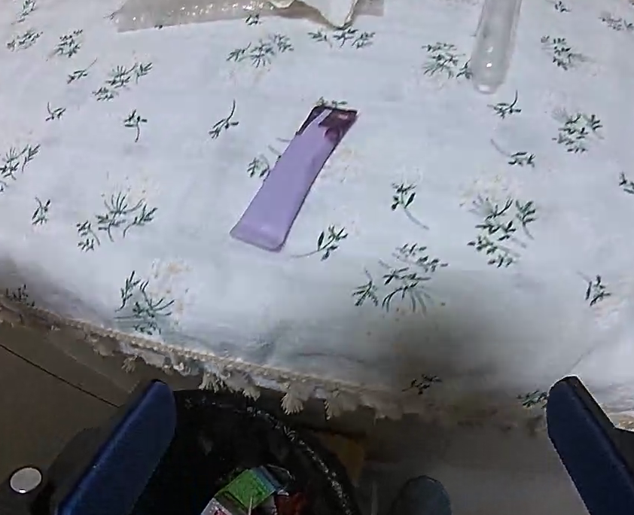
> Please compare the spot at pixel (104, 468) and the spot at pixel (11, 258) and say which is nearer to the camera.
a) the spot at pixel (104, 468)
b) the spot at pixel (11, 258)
a)
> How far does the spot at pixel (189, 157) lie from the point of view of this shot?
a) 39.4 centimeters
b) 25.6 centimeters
b)
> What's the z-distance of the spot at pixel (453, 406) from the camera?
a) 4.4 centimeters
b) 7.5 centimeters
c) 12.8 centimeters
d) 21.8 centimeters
d)
